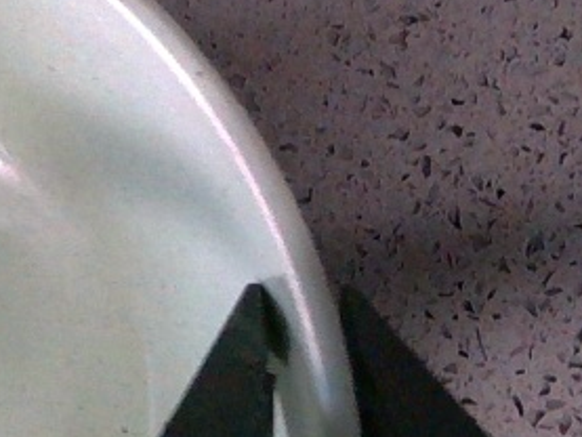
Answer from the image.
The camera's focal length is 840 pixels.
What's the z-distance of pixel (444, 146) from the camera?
Estimated at 12.5 cm.
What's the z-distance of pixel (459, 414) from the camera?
Estimated at 7.9 cm.
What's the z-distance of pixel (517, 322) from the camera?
Estimated at 12.7 cm.
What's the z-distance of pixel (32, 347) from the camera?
Estimated at 12.7 cm.
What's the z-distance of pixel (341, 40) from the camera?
Estimated at 12.4 cm.
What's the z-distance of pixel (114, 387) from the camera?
Estimated at 12.8 cm.
